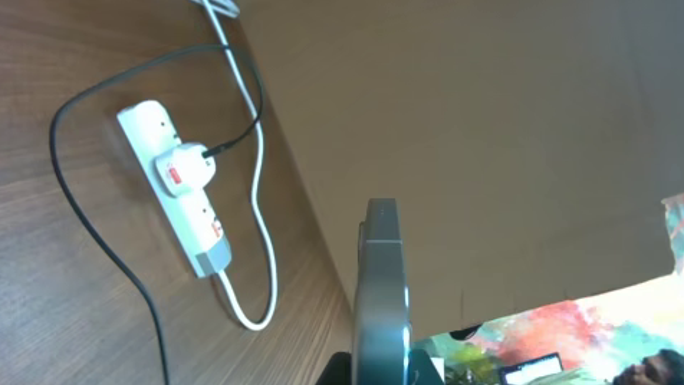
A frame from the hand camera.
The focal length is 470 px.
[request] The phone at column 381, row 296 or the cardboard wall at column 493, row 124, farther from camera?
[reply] cardboard wall
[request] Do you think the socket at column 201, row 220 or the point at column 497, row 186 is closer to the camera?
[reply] socket at column 201, row 220
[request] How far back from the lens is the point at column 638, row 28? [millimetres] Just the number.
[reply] 735
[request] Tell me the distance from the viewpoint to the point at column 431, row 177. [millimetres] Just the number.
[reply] 880
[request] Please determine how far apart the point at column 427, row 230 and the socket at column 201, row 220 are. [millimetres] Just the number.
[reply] 497
